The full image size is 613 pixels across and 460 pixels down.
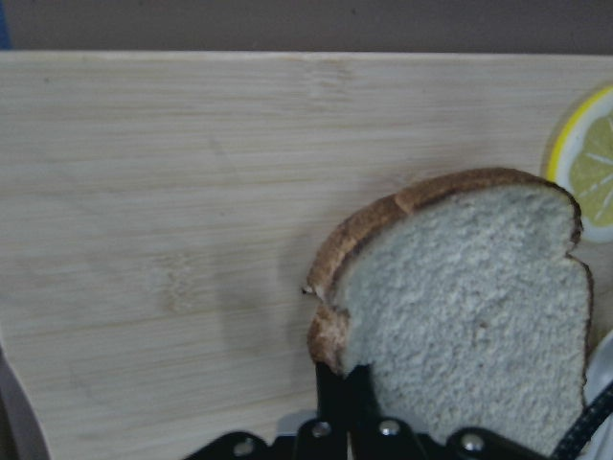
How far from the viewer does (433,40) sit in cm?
14.6

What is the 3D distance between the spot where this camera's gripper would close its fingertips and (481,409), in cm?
5.3

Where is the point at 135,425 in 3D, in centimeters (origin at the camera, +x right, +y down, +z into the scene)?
(-5.5, 6.2, 14.1)

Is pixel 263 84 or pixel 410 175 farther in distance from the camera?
pixel 410 175

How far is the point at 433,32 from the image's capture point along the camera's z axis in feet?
0.475

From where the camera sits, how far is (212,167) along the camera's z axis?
0.126 m

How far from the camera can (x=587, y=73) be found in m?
0.154

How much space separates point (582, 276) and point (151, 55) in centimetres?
16.1

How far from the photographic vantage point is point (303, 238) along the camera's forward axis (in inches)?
5.50

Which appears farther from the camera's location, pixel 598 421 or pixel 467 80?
pixel 598 421

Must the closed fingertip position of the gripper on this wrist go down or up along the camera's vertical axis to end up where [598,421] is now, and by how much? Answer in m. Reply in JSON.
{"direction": "down", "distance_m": 0.021}

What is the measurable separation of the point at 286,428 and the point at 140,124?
0.369 ft

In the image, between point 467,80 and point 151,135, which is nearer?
point 151,135

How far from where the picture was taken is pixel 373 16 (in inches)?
5.43

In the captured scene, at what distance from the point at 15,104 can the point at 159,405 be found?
0.313ft

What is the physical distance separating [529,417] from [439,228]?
8.9 centimetres

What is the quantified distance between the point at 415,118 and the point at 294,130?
0.039 m

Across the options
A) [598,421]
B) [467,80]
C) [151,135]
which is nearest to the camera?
[151,135]

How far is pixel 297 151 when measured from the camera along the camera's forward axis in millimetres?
132

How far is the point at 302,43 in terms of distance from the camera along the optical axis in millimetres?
135

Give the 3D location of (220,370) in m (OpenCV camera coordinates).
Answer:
(-0.028, 0.045, 0.144)

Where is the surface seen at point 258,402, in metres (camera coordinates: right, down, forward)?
(-0.017, 0.059, 0.151)

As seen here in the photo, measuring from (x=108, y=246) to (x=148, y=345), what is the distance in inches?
1.30

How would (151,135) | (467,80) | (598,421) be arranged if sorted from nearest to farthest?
(151,135)
(467,80)
(598,421)

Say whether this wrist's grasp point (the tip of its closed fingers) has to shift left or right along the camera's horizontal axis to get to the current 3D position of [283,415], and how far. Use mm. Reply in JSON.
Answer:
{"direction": "left", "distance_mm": 20}

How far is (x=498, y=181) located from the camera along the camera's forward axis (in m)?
0.142

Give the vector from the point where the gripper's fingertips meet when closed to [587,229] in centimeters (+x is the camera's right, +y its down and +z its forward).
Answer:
(9.8, -5.8, 1.4)
